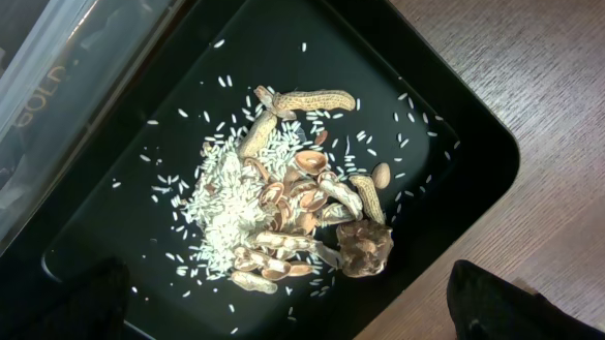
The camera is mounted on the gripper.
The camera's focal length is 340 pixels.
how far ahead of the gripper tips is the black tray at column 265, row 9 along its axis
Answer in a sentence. Along the tool axis, the black tray at column 265, row 9 sits beyond the tool tip by 141mm.
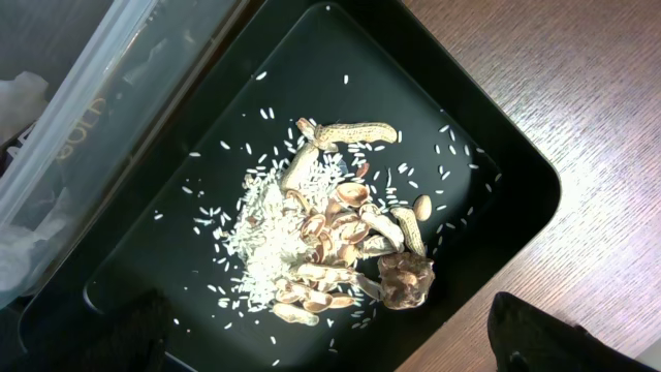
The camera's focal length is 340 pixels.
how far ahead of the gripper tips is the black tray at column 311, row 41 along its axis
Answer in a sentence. Along the tool axis, the black tray at column 311, row 41 sits beyond the tool tip by 141mm.
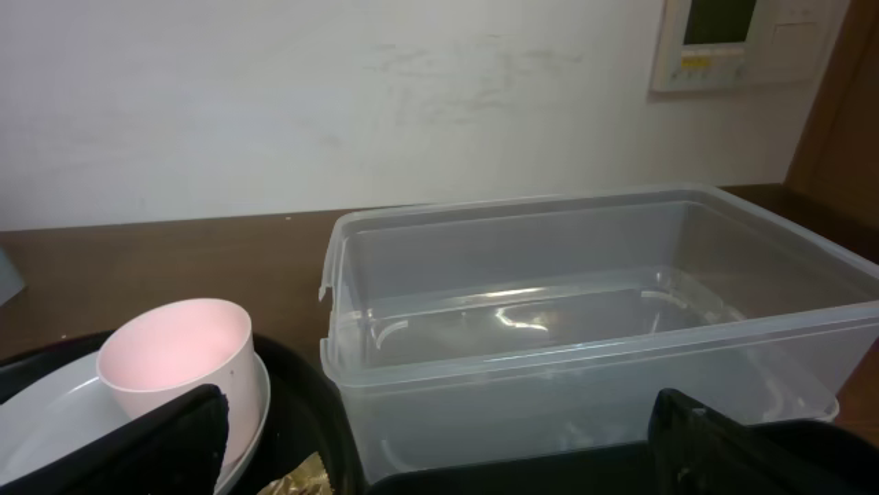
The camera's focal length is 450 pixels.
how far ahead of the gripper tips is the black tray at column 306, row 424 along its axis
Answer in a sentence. Along the tool axis, the black tray at column 306, row 424 sits beyond the tool tip by 148mm.
